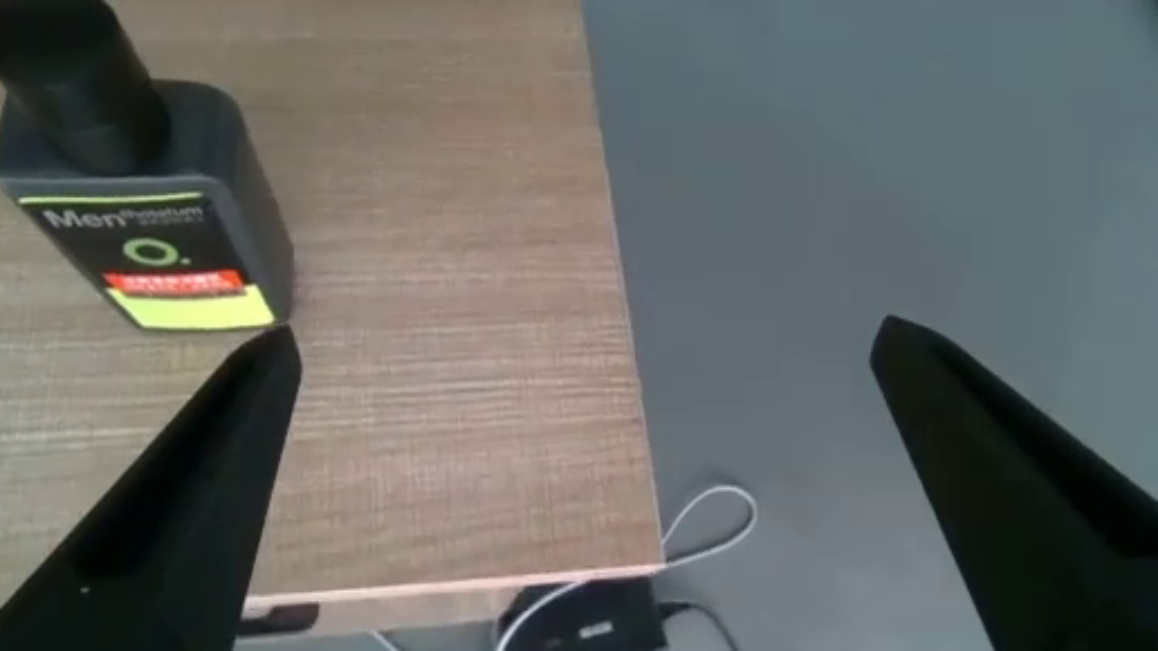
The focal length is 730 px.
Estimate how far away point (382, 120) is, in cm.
35.3
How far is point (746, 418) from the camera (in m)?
1.023
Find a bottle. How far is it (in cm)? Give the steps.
Location: (126, 162)
Edges: (37, 222), (186, 82)
Size in the image = √((186 - 37)² + (222 - 82)²) = 204 px
Actual size ≈ 6.4 cm
Distance from the camera = focal length · actual size / size in the image = 730 · 6.4 / 204 = 22.9 cm
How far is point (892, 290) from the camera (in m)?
1.104
